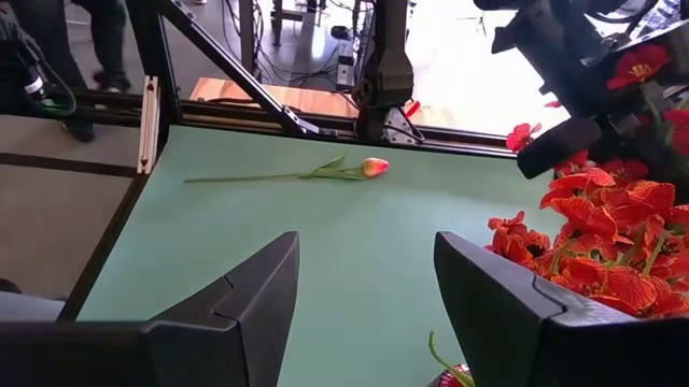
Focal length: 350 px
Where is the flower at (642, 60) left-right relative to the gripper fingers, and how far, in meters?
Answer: right by 0.215
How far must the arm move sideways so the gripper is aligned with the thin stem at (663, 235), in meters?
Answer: right by 0.140
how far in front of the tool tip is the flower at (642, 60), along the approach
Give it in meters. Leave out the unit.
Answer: 0.183
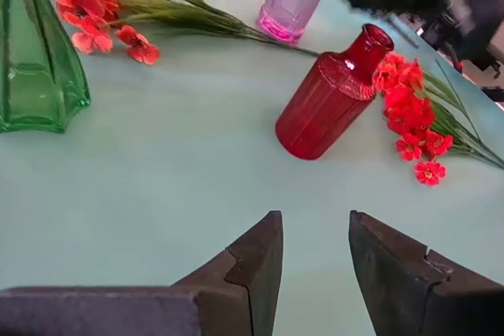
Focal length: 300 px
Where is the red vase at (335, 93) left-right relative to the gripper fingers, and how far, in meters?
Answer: right by 0.025
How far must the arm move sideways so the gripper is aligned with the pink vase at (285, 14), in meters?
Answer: left by 0.019
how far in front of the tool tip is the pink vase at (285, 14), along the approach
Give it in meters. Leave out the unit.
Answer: 0.323
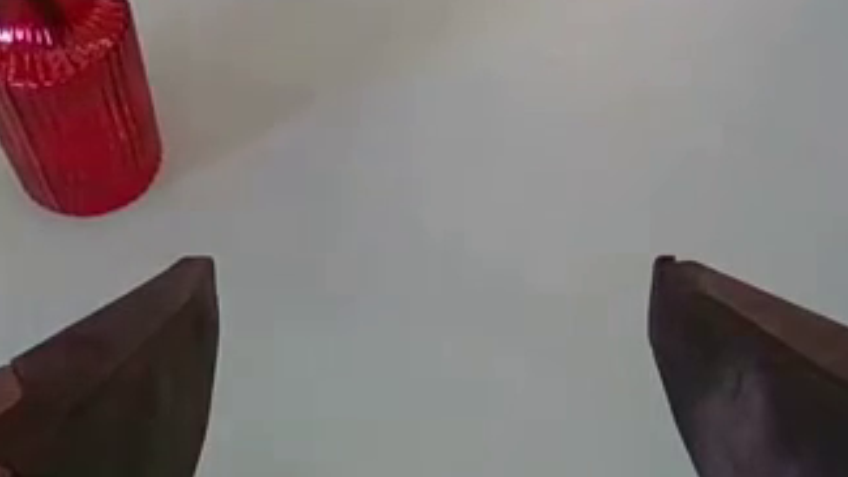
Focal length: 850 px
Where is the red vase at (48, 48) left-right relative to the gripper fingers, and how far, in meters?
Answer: left by 0.114
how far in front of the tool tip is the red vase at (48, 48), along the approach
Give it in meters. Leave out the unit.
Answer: 0.172
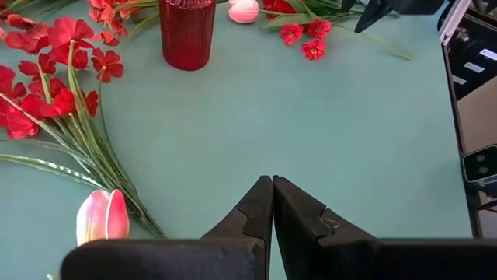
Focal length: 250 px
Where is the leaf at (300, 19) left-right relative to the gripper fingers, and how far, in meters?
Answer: right by 0.067
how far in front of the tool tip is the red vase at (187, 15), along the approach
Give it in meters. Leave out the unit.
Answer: 0.183
